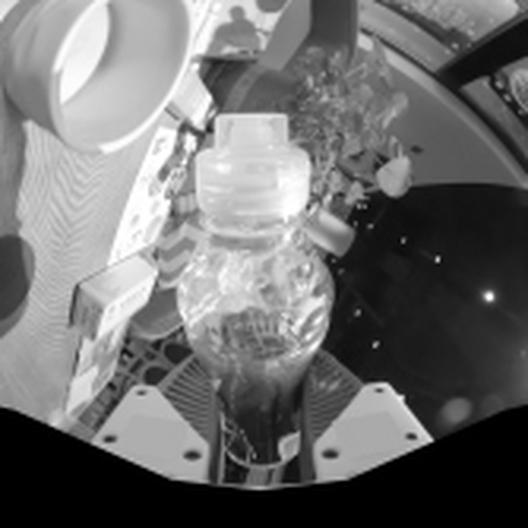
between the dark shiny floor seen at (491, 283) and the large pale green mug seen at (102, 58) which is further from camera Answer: The dark shiny floor
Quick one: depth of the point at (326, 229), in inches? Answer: 206.0in
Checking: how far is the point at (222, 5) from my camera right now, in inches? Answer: 7.8in
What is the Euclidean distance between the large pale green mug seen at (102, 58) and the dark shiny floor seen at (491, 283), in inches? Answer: 122.4in
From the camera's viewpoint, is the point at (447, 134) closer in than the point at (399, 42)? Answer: No
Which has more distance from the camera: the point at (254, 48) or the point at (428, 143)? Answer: The point at (428, 143)
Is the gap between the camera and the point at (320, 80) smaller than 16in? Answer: Yes
